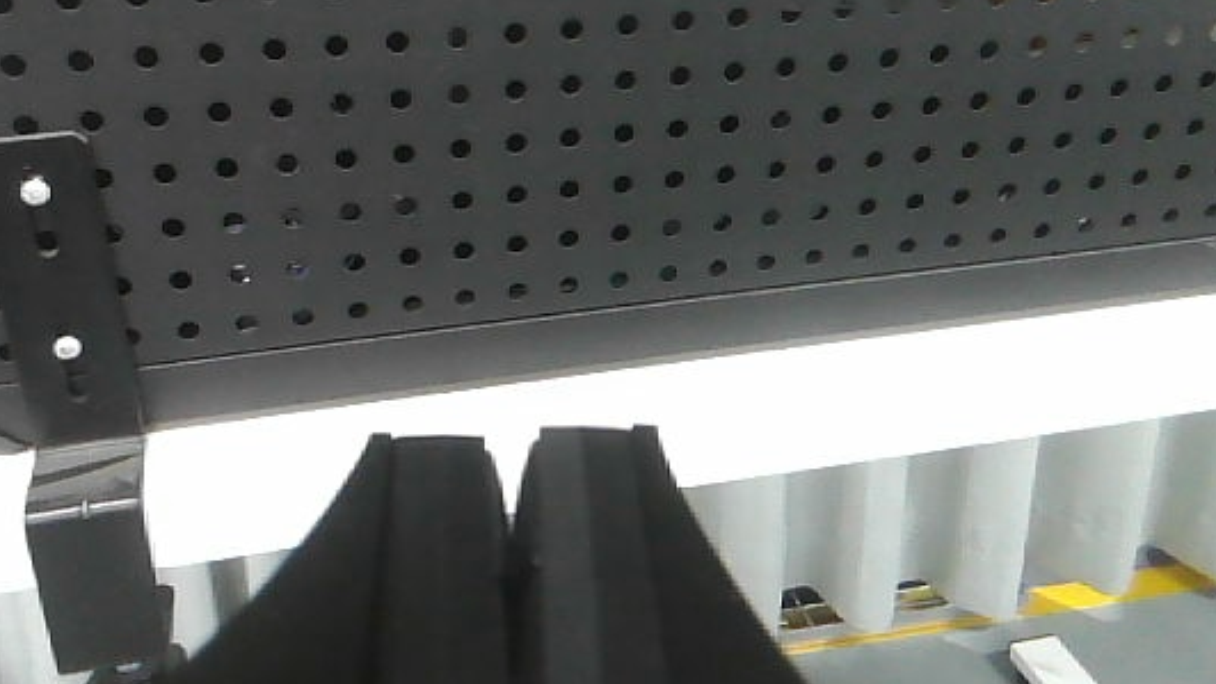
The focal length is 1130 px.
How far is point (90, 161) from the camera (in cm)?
29.1
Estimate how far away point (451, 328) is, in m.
0.335
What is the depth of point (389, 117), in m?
0.304
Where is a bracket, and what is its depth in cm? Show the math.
Position in the image: (35, 186)
Opposite edges: (29, 136), (115, 662)
Span in the image = √((115 − 29)² + (662 − 136)²) = 533 px
Physical span ≈ 14.7 cm
Depth = focal length × physical span / span in the image = 1130 × 14.7 / 533 = 31.2 cm
